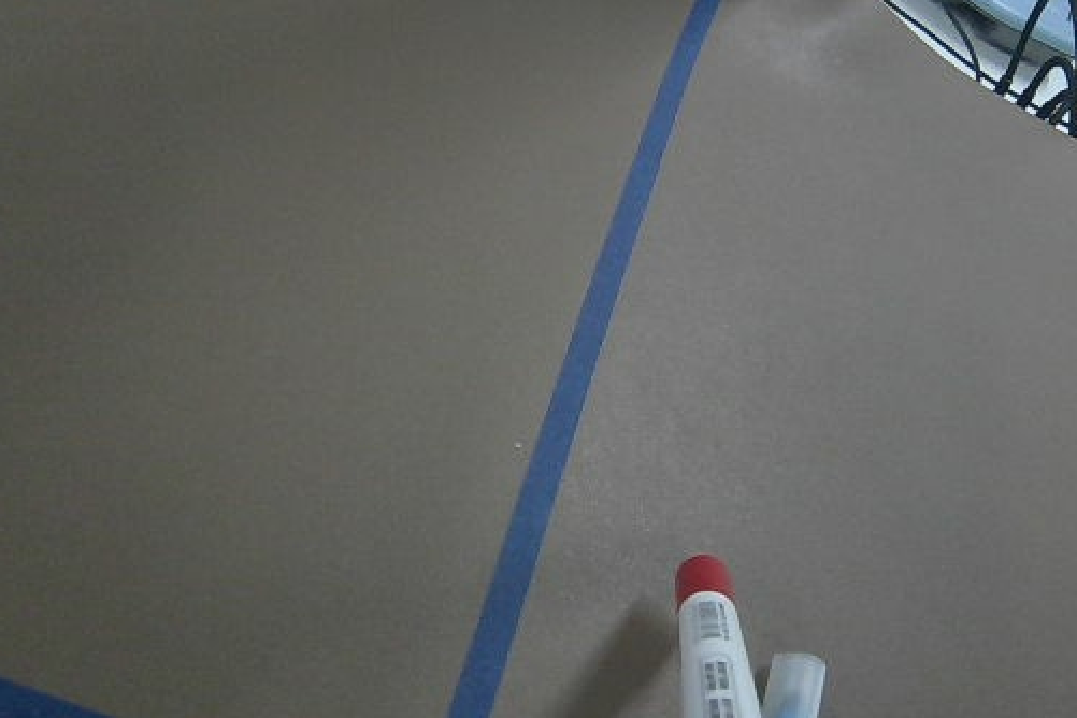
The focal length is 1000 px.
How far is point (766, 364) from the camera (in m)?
0.344
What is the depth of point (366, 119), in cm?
32.5
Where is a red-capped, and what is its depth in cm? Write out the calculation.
Location: (701, 575)
Opposite edges: (675, 583), (728, 574)
Span in the image = √((728 − 675)² + (583 − 574)²) = 54 px
True span ≈ 1.4 cm
Distance from the camera = focal length × true span / span in the image = 1000 × 1.4 / 54 = 25.9 cm
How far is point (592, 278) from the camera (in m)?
0.330
